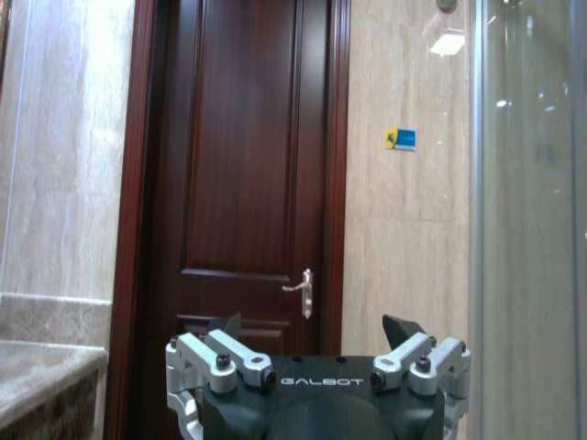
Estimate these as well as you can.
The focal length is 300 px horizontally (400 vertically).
**Question:** Compute the depth of the surface at (x=262, y=346) in camera coordinates.
**Answer:** 103.1 centimetres

